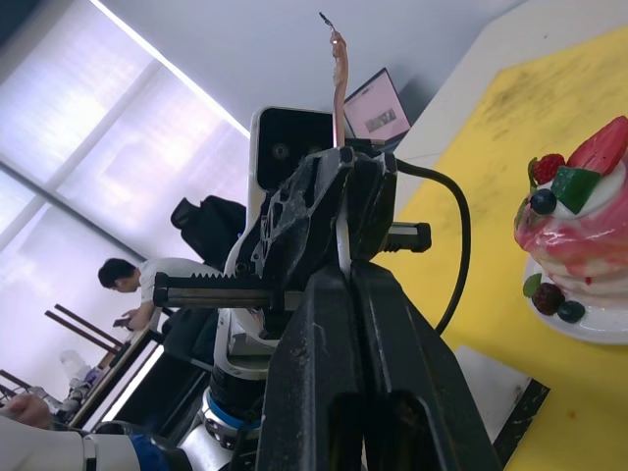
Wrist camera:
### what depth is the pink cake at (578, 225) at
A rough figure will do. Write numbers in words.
twenty centimetres

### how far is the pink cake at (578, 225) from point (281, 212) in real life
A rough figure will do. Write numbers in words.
seventeen centimetres

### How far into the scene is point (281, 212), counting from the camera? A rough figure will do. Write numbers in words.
thirteen centimetres

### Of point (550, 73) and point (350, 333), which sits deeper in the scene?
point (550, 73)

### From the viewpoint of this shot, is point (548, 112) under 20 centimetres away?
no

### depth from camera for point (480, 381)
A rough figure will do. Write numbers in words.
twenty-six centimetres

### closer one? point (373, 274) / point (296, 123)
point (373, 274)

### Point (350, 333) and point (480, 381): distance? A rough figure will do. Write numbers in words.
twenty-four centimetres

